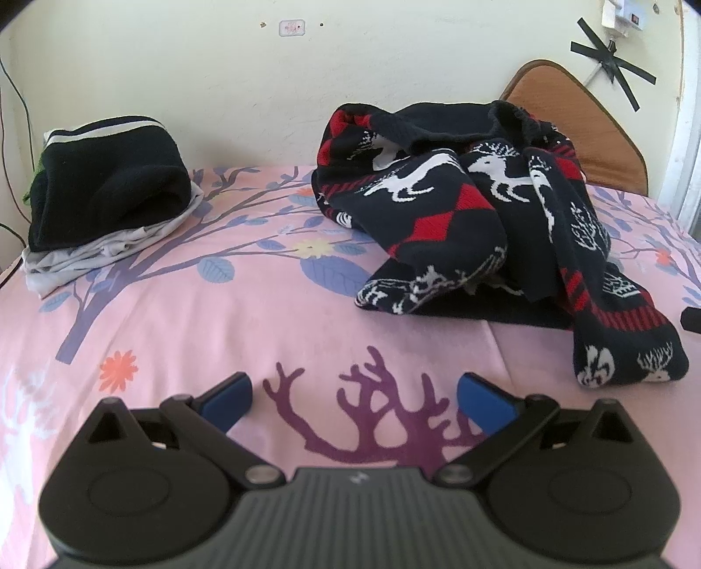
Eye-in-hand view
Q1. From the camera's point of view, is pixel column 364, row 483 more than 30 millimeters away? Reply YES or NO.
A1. YES

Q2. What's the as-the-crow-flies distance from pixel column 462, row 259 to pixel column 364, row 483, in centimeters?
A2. Straight line: 11.3 centimeters.

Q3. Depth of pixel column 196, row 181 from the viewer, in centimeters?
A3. About 42.4 centimeters.

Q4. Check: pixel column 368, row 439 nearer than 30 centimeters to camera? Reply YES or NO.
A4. YES

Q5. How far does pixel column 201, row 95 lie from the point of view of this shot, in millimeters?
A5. Somewhere near 371 millimeters.

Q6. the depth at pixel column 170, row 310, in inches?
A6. Pixel column 170, row 310 sits about 8.0 inches away.

